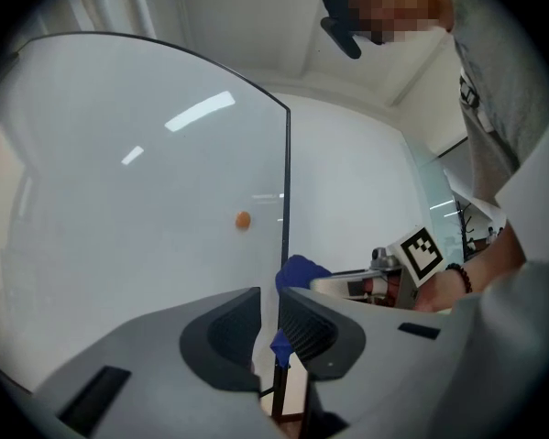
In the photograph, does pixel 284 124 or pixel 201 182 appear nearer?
pixel 201 182

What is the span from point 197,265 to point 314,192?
71.3 cm

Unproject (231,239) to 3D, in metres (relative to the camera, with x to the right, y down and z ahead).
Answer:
(-0.079, 0.037, 0.247)

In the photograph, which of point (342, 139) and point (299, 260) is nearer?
point (299, 260)

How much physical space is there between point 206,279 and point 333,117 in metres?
1.377

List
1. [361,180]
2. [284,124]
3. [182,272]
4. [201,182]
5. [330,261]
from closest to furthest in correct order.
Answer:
1. [182,272]
2. [201,182]
3. [284,124]
4. [330,261]
5. [361,180]

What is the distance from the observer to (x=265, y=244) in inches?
11.44

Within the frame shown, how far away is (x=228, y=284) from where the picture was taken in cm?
22.9

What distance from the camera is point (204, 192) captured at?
230mm

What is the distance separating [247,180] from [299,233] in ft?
1.583

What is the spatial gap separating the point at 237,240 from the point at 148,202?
165 millimetres

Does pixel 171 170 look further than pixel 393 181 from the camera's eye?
No

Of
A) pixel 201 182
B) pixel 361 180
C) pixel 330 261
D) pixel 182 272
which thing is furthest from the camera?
pixel 361 180

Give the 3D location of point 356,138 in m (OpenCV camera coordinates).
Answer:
(0.659, -0.656, 0.930)

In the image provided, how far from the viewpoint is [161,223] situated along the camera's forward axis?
18.0 cm

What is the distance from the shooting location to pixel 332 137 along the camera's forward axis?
90.3cm

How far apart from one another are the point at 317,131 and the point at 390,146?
2.546 ft

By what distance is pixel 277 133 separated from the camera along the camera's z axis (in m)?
0.381

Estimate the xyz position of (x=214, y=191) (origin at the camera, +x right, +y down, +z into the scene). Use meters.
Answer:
(-0.112, -0.053, 0.242)

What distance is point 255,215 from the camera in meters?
0.287

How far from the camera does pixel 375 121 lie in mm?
1050

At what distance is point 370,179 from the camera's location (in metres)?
0.842
